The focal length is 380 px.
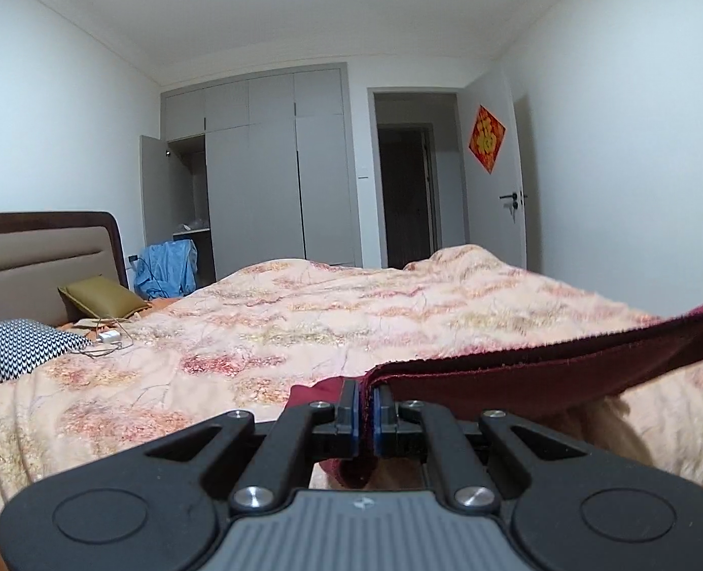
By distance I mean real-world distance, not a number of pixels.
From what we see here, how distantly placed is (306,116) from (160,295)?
193.9 cm

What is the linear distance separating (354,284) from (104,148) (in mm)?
2132

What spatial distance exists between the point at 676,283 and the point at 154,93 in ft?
13.942

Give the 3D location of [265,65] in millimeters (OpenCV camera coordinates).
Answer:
(-810, -2025, 2985)

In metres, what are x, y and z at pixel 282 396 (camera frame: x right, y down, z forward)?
(-0.114, 0.182, 0.595)

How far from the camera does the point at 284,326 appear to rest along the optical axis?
1.049m

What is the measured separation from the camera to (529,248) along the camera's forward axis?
9.723 ft

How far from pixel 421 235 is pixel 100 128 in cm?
385.2

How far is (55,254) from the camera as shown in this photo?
146.1cm

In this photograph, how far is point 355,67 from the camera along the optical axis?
9.911 ft

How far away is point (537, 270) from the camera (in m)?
2.880

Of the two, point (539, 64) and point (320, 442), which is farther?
point (539, 64)

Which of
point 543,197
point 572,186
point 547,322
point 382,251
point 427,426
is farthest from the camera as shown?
point 382,251

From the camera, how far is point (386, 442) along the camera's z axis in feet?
0.329

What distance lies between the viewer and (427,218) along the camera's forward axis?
4.739 metres

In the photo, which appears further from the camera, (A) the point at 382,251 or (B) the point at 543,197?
(A) the point at 382,251

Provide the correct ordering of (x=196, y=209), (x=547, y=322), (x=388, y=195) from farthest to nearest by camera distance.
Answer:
1. (x=388, y=195)
2. (x=196, y=209)
3. (x=547, y=322)

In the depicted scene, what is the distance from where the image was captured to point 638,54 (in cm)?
130.9

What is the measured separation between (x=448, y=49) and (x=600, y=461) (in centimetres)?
379.2

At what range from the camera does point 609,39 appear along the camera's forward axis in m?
1.481

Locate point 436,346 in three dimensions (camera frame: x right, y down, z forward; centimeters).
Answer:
(18.3, 13.2, 79.4)

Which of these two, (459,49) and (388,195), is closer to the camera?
(459,49)

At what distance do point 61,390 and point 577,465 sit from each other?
2.819 ft
